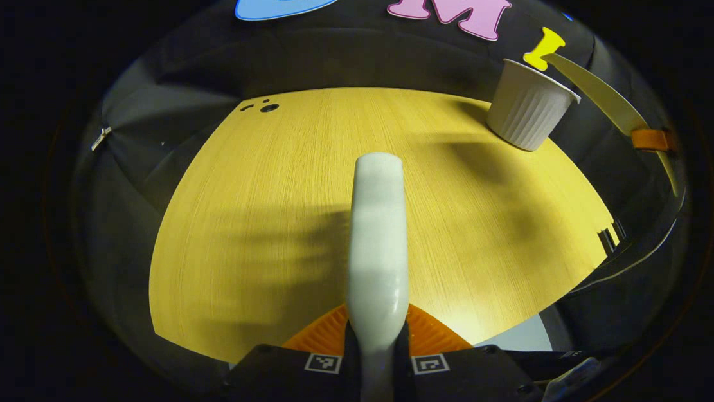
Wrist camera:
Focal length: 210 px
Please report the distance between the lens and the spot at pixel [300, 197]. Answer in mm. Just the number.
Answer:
293
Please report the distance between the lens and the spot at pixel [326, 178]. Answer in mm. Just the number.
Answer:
320
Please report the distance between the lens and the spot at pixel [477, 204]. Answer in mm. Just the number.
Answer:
290
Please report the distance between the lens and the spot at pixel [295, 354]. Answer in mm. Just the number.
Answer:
63
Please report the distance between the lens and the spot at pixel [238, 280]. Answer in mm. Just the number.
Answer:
207
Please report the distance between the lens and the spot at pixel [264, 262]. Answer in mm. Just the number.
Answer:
226
